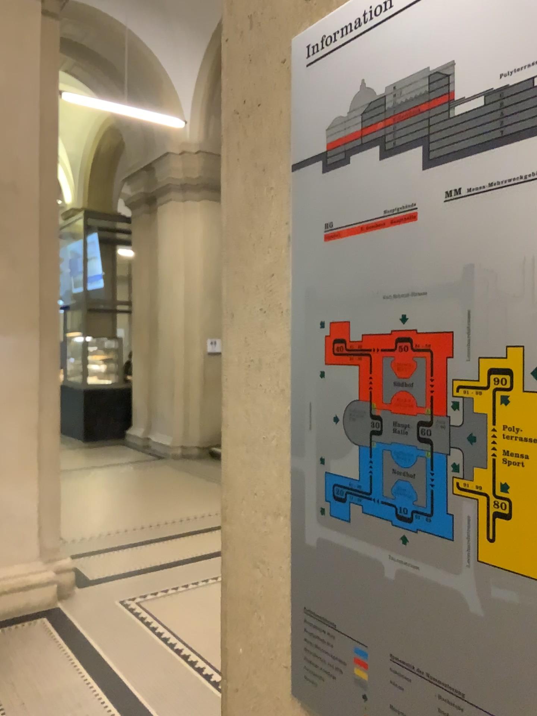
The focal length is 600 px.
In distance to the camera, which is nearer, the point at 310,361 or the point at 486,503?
the point at 486,503

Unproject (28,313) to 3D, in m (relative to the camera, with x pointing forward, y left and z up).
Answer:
(3.85, 1.53, 0.24)

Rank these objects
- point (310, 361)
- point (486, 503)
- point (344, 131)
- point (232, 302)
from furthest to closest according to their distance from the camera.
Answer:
point (232, 302)
point (310, 361)
point (344, 131)
point (486, 503)

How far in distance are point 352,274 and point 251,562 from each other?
48cm

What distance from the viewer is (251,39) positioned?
0.92m

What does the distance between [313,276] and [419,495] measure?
308mm

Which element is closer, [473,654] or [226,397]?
[473,654]

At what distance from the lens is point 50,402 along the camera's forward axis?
158 inches

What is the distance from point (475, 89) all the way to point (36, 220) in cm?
375

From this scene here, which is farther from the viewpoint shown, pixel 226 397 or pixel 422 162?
pixel 226 397

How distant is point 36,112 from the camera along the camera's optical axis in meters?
3.94

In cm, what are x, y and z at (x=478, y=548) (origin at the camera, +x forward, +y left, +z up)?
(58, -20, -19)

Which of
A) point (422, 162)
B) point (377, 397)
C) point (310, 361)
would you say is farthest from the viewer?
point (310, 361)

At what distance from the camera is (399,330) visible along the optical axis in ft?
2.19

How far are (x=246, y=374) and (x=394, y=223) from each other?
14.1 inches

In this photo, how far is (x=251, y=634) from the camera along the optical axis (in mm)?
929

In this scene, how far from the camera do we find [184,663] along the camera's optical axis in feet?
10.4

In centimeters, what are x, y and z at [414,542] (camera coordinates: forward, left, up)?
(65, -16, -21)

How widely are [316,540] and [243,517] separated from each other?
0.62 ft

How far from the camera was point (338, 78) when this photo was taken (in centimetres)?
75

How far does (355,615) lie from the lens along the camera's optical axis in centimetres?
72

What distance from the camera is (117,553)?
15.3ft

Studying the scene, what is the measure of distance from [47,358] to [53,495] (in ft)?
3.07
